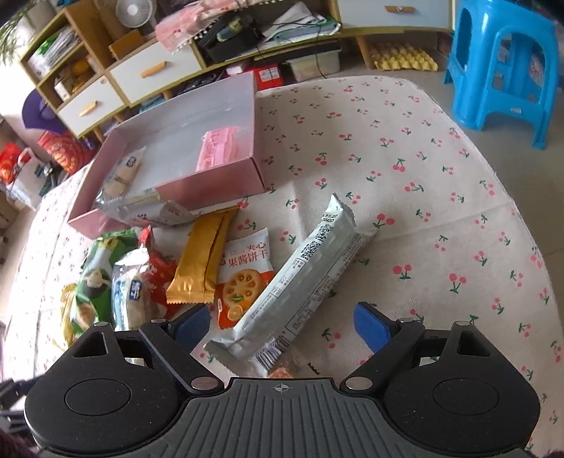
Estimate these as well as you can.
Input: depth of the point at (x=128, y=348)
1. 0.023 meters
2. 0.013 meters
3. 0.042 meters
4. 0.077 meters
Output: 4. 0.077 meters
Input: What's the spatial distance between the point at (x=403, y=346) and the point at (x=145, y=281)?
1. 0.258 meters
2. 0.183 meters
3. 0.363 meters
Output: 2. 0.183 meters
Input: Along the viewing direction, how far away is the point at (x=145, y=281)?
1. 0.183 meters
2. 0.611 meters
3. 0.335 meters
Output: 1. 0.183 meters
